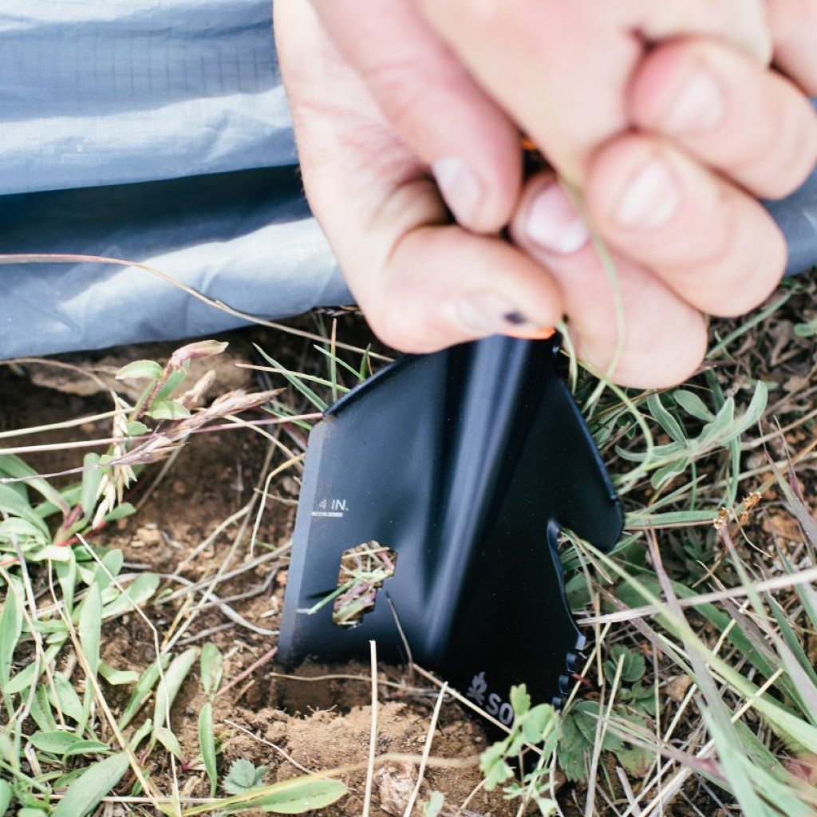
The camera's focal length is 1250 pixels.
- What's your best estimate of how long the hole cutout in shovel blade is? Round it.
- Approx. 2 cm
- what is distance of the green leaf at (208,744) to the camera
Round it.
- Approx. 29 cm
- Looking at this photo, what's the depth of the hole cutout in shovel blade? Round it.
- Approx. 31 cm
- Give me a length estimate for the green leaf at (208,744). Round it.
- Approx. 2 cm
